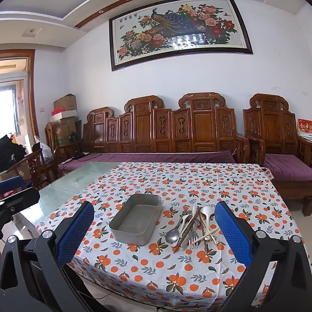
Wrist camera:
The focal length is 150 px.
Tell me the distance between the camera and the empty rectangular metal tray at (x=135, y=220). [mm] Just the number.
485

closer to camera: the white spoon at (x=207, y=211) or the wooden chair at (x=35, y=163)?
white spoon

I'm trying to tell which is farther from the camera, the fork at (x=193, y=238) or the surface at (x=231, y=120).
surface at (x=231, y=120)

The surface at (x=247, y=121) to the metal spoon at (x=172, y=235), how far in mm? Just the number.
1453

please estimate depth for the metal spoon at (x=172, y=235)
[mm] Just the number.
402

Judging from the image, how far is the white spoon at (x=207, y=211) from the fork at (x=193, y=238) in mm? Just the number.
122

